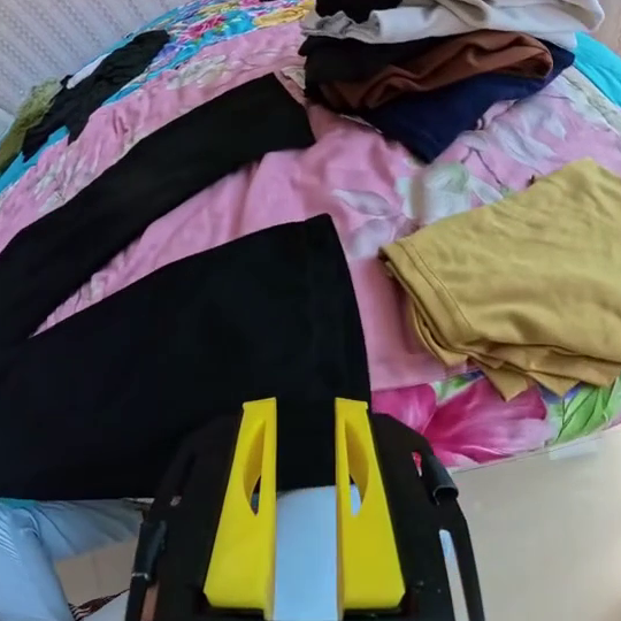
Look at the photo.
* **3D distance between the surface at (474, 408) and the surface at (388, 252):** 0.15 metres
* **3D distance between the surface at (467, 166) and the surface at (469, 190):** 0.03 metres
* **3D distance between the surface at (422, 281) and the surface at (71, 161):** 0.80 metres
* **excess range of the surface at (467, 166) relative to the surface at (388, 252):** 0.05 metres
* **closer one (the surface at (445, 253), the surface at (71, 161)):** the surface at (445, 253)
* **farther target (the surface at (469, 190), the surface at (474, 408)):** the surface at (469, 190)
